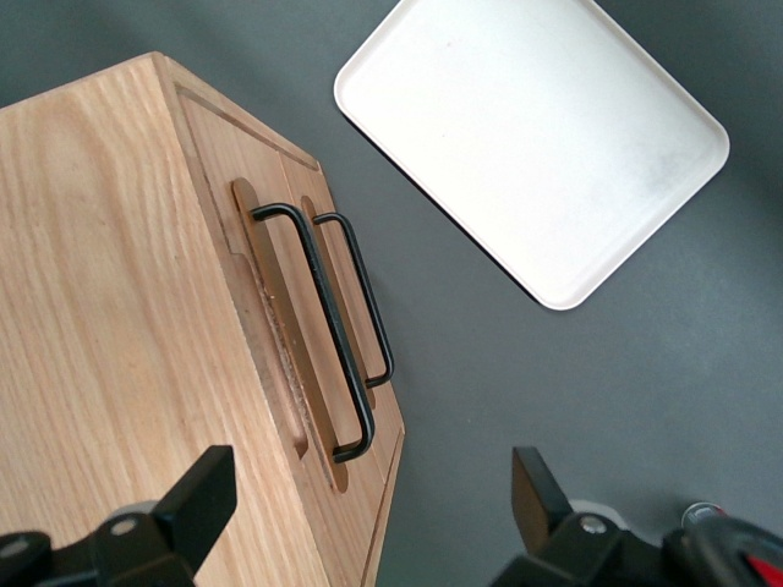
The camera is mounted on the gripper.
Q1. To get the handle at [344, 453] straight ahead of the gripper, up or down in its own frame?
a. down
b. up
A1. a.

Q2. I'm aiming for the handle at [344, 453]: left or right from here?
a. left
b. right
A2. a.

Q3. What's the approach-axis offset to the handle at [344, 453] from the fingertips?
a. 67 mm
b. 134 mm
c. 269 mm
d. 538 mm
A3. b.

